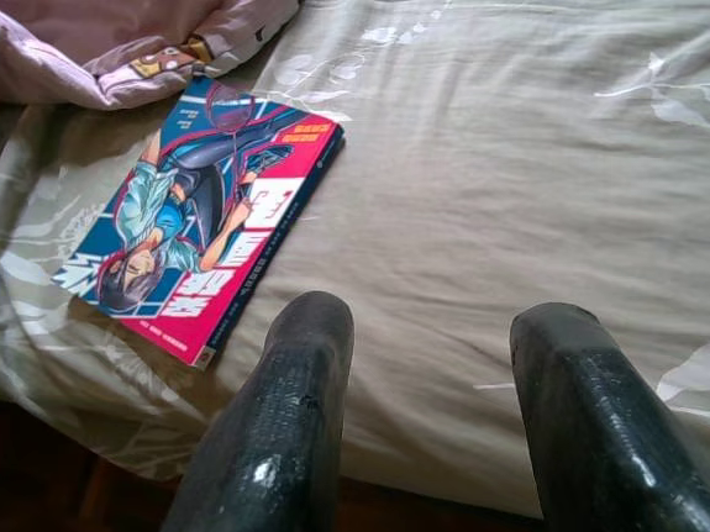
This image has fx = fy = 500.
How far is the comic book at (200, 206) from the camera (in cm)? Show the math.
Physical span ≈ 20.1 cm
Edges: (127, 327), (265, 101)
Apparent span = √((265 − 127)² + (327 − 101)²) = 265 px
Depth = focal length × physical span / apparent span = 500 × 20.1 / 265 = 37.9 cm
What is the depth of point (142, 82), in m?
0.41
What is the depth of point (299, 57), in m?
0.41
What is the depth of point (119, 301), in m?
0.36
